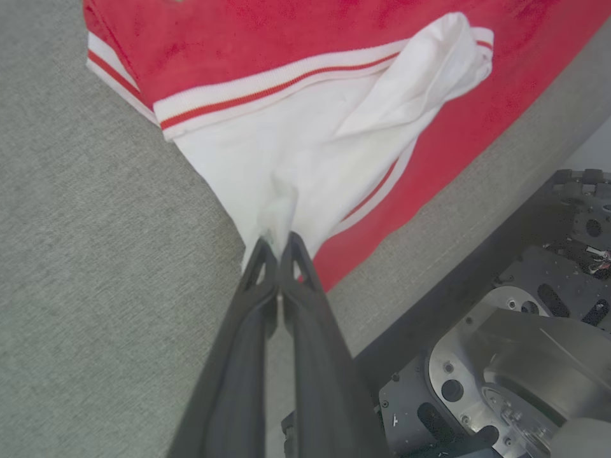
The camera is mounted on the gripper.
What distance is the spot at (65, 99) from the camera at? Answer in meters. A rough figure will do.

0.16 m.

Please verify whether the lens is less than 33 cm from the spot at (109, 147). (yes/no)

Yes.

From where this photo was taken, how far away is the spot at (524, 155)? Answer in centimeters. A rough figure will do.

About 21 cm.

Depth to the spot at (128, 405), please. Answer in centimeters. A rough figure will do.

About 16 cm.

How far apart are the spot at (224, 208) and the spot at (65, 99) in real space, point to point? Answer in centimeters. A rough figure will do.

I get 10 cm.

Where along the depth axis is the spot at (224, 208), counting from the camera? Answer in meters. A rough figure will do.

Its depth is about 0.17 m.

